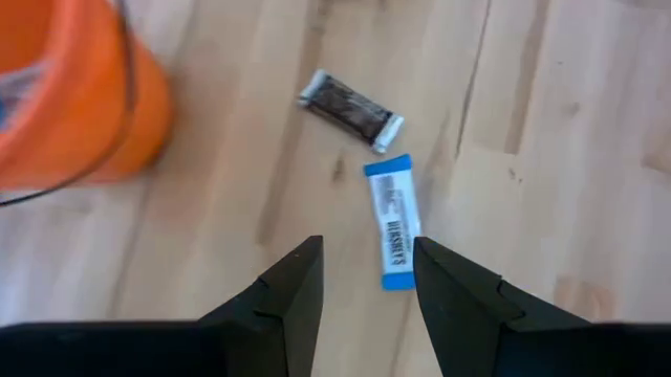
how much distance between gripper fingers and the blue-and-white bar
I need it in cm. 13.3 cm
